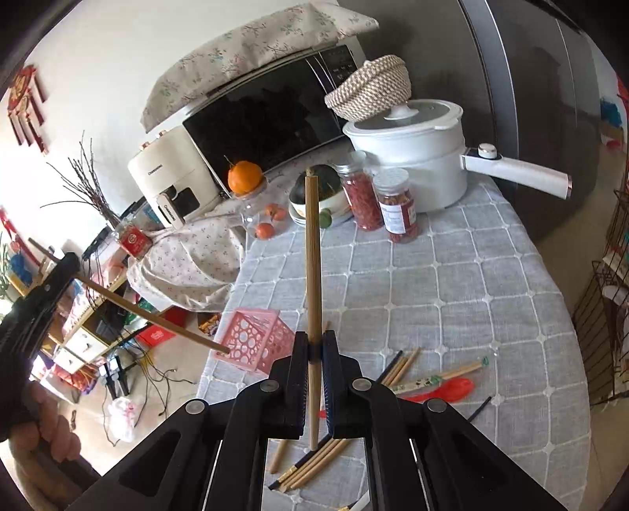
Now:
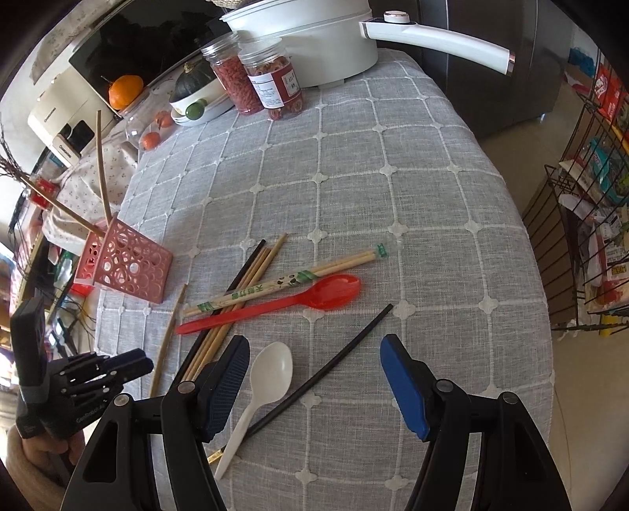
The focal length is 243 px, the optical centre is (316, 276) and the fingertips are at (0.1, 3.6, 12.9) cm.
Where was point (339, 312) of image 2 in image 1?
[457, 403]
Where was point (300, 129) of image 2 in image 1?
[418, 255]
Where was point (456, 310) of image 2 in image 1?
[529, 397]
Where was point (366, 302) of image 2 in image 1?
[474, 396]
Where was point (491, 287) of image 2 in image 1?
[551, 379]
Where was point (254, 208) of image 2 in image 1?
[390, 324]
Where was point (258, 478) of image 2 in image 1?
out of view
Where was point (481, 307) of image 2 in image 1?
[545, 393]
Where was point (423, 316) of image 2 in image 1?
[509, 403]
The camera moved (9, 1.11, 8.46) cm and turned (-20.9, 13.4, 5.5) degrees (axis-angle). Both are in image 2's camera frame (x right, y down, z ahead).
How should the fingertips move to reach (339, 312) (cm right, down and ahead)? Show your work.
Match in image 1: (457, 403)
Lens distortion: too large to triangulate
Estimated depth ≈ 18.8 cm
Right of the camera = (x - centre x) * depth / focal length = (339 - 316) * 18.8 / 243 = 1.8 cm
Down from the camera = (y - centre y) * depth / focal length = (312 - 276) * 18.8 / 243 = 2.8 cm
Offset = (right, down, depth) - fingertips = (1.8, 2.8, 18.8) - (0.1, 3.6, 12.9) = (1.7, -0.8, 5.9) cm
Between the fingers? no
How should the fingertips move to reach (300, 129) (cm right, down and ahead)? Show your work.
Match in image 1: (418, 255)
Lens distortion: too large to triangulate
Estimated depth ≈ 27.1 cm
Right of the camera ≈ -2.0 cm
Down from the camera ≈ -18.9 cm
Offset = (right, down, depth) - fingertips = (-2.0, -18.9, 27.1) - (0.1, 3.6, 12.9) = (-2.1, -22.5, 14.2) cm
Between the fingers? no
